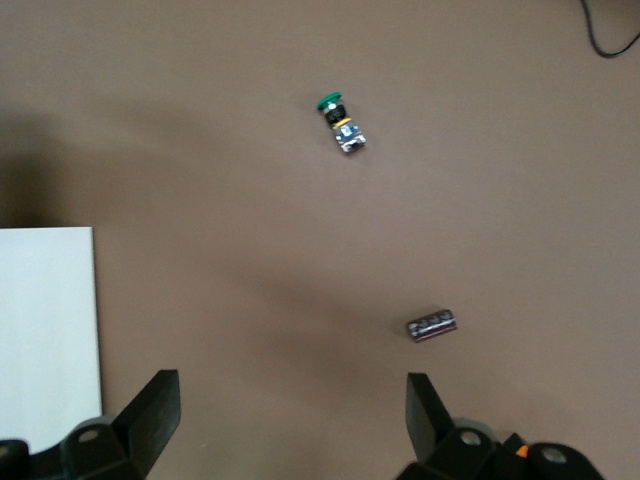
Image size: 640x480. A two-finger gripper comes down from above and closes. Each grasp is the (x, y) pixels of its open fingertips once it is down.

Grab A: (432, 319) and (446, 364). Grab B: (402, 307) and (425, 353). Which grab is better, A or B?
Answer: B

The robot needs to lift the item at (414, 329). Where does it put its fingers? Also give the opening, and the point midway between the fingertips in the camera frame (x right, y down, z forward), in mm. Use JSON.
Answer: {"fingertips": [[424, 308], [436, 339]], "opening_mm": 48, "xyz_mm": [154, 117, 548]}

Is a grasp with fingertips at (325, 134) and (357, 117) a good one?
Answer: Yes

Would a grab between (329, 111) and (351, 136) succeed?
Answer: No

